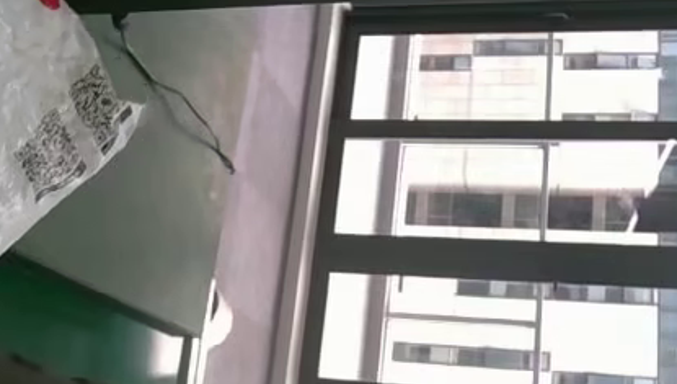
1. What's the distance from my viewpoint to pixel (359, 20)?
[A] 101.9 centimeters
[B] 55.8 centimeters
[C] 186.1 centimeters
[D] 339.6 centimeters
[D] 339.6 centimeters
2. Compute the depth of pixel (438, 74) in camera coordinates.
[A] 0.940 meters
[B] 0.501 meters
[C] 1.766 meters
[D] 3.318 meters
[D] 3.318 meters
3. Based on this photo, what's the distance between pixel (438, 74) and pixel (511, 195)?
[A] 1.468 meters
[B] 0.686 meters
[B] 0.686 meters
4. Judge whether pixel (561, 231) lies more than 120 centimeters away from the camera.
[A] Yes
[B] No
[A] Yes
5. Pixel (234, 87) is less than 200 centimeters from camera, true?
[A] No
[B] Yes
[B] Yes
